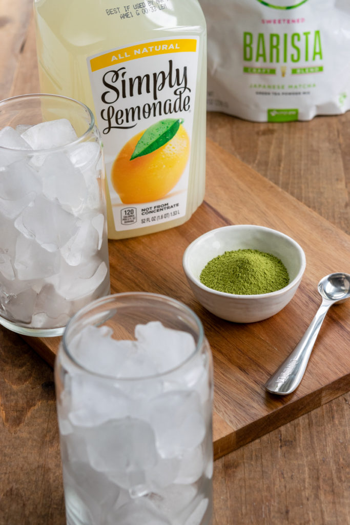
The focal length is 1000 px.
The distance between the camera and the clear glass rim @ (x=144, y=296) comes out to 0.47 m.
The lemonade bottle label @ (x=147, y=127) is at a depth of 0.64 m.
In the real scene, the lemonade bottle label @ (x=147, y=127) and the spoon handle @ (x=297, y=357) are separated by 0.18 m, point to point.
